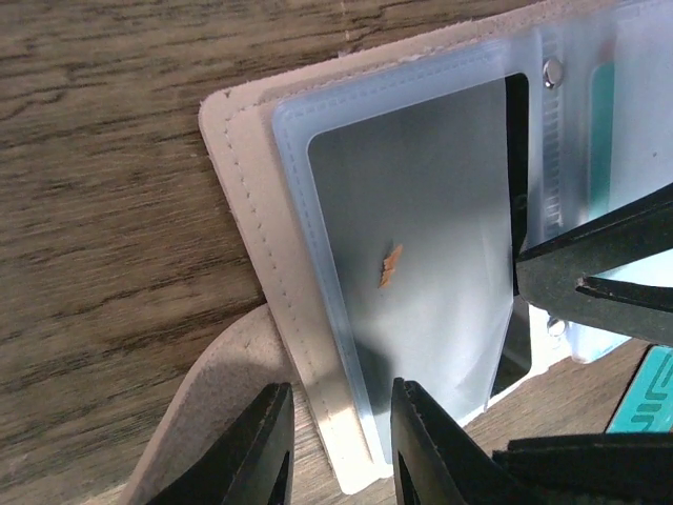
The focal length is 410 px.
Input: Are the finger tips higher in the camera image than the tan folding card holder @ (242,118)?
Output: no
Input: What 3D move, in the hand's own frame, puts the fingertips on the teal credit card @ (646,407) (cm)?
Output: 13.2 cm to the right / 6.3 cm down / 6.1 cm forward
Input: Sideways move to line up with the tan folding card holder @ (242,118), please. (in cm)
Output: 1.7 cm to the left
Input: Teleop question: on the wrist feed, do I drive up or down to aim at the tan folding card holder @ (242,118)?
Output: up
